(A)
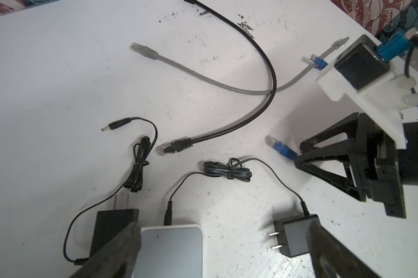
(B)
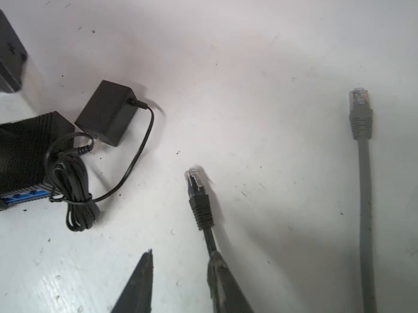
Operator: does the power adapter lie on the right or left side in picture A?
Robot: Right
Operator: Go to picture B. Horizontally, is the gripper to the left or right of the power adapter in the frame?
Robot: Right
